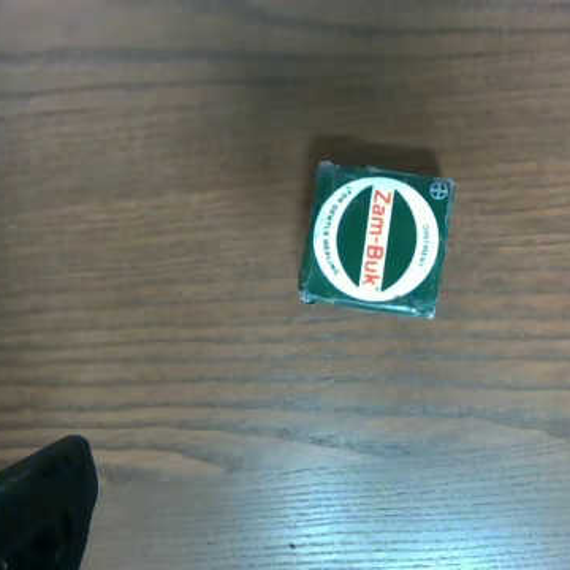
Does the width of the teal packet exceed 110 mm? no
In this picture, how far from the camera is the teal packet in mm? A rough figure will do. The estimated depth of the teal packet from the camera is 230 mm.
